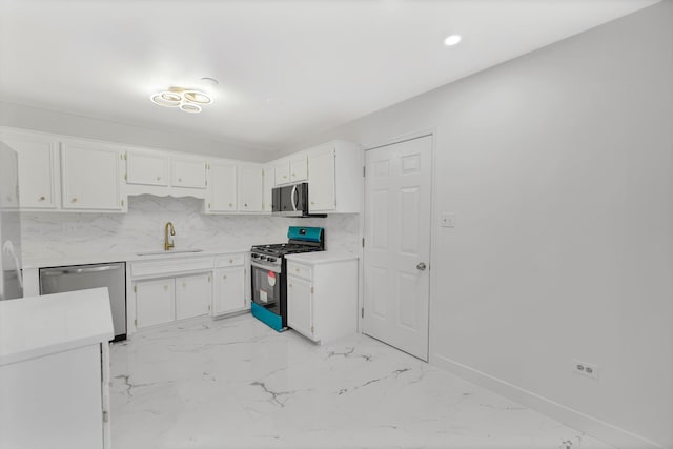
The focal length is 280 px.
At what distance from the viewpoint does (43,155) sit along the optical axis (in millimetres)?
2822

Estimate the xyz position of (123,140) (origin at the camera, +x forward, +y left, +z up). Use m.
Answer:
(3.51, 2.64, 1.04)

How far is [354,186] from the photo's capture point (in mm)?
3230

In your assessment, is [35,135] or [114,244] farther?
[114,244]

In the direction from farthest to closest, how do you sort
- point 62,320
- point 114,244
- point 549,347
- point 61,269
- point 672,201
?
point 114,244, point 61,269, point 549,347, point 672,201, point 62,320

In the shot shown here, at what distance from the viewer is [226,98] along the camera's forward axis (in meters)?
2.80

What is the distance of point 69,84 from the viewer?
98.6 inches

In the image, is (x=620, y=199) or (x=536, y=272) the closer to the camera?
(x=620, y=199)

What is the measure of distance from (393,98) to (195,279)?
10.4 ft

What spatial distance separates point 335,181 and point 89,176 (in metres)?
2.67

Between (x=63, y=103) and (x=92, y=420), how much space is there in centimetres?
328

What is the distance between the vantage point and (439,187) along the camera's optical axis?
2.52 metres

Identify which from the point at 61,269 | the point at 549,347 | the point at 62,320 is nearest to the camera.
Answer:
the point at 62,320

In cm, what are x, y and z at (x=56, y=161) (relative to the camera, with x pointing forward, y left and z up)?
(288, 286, 64)

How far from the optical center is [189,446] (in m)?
1.66

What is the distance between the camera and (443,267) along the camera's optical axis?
2508 mm

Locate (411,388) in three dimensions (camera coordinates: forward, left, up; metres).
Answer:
(2.24, -0.60, -1.30)

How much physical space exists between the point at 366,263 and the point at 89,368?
254 centimetres

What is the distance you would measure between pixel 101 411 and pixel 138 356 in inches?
76.9

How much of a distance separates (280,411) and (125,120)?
3.63m

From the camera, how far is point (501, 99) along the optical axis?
7.01 feet

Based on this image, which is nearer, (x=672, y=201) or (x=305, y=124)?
(x=672, y=201)

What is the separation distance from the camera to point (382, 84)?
8.23 feet
